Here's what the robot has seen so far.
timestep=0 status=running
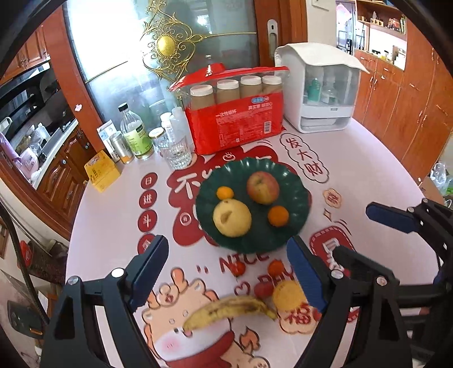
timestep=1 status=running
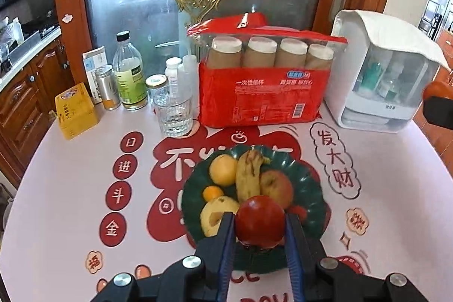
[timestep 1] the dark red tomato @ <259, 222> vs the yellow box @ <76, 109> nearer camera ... The dark red tomato
